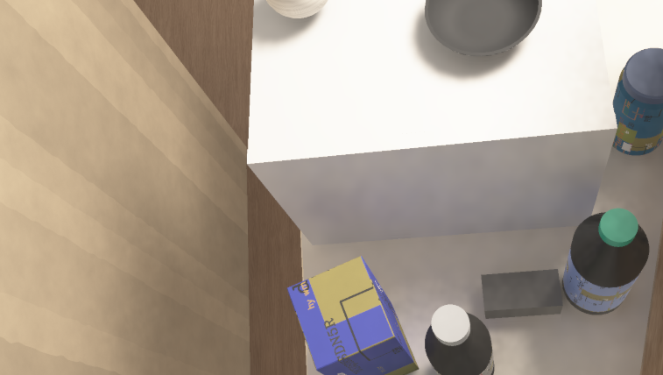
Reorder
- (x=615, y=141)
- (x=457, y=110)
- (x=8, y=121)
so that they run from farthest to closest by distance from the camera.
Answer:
(x=8, y=121), (x=615, y=141), (x=457, y=110)

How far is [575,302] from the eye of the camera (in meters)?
0.779

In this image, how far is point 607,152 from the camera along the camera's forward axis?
0.648 meters

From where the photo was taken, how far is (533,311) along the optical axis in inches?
30.88

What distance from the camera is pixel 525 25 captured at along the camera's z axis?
0.646 m

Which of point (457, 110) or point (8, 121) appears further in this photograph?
point (8, 121)

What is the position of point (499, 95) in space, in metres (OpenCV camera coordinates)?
(0.144, -0.078, 0.640)

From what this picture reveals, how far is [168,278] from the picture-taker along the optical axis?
128.2 centimetres

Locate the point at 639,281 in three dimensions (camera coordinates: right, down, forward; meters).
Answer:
(0.328, 0.100, 0.793)

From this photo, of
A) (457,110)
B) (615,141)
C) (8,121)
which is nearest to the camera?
(457,110)

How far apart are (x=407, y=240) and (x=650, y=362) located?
0.284 m

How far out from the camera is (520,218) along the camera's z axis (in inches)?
31.73

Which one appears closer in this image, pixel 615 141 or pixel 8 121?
pixel 615 141

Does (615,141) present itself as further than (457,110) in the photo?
Yes

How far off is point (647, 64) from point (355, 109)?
30.3cm

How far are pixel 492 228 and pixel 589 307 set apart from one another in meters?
0.135

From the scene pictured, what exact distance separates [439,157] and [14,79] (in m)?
0.556

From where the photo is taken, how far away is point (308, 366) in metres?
0.837

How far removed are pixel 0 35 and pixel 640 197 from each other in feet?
2.513

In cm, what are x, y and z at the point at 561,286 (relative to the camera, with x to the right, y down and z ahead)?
(25.0, 10.7, 80.9)

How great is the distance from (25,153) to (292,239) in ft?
2.883

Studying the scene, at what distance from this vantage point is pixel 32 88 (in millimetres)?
953

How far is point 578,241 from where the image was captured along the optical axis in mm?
675
